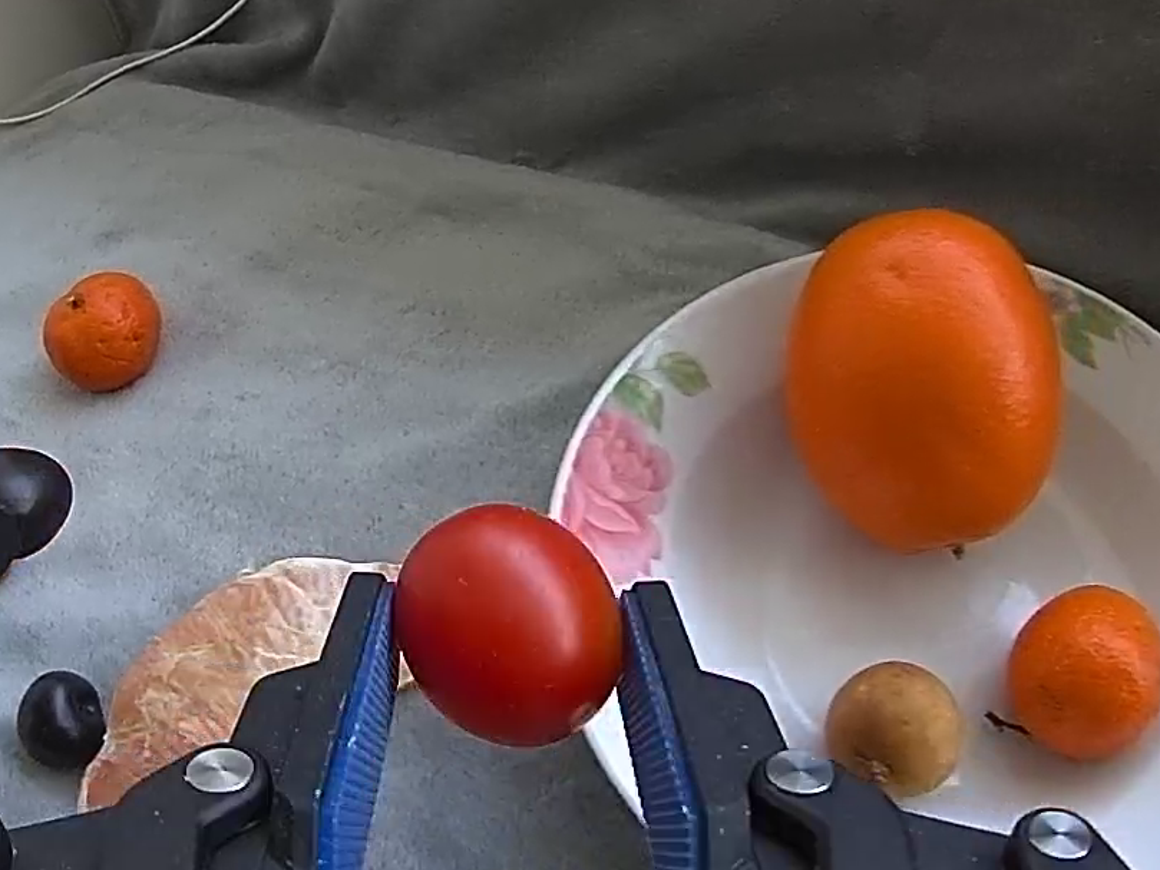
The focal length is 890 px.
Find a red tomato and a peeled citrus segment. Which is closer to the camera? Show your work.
Red tomato: at (509, 629), depth ≈ 10.5 cm
Peeled citrus segment: at (175, 701), depth ≈ 17.8 cm
Comparison: 10.5 < 17.8
Closer: red tomato
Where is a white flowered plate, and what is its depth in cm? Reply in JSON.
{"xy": [677, 480], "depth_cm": 20.3}
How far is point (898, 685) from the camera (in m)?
0.149
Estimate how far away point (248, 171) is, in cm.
33.9
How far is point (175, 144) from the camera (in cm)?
36.7
